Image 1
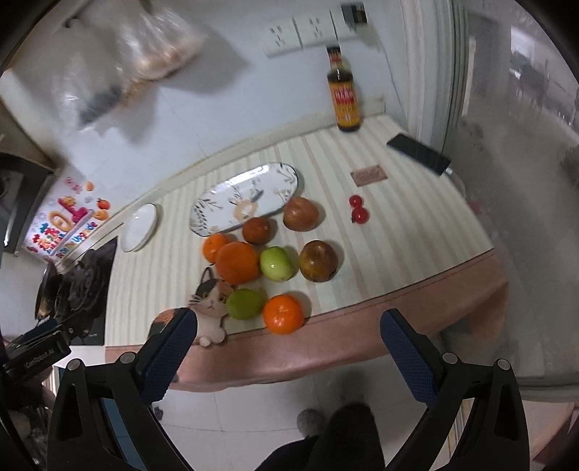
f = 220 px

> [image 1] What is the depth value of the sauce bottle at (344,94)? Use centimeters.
43.0 centimeters
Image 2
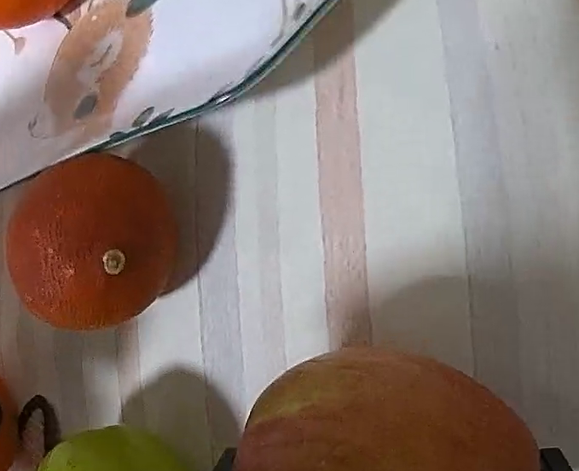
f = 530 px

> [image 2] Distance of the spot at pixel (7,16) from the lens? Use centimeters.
18.7 centimeters
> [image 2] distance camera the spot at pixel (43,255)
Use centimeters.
13.3 centimeters
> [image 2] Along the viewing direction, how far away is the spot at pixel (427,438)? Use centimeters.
7.8 centimeters
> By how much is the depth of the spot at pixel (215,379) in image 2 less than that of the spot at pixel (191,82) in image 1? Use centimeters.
22.4 centimeters
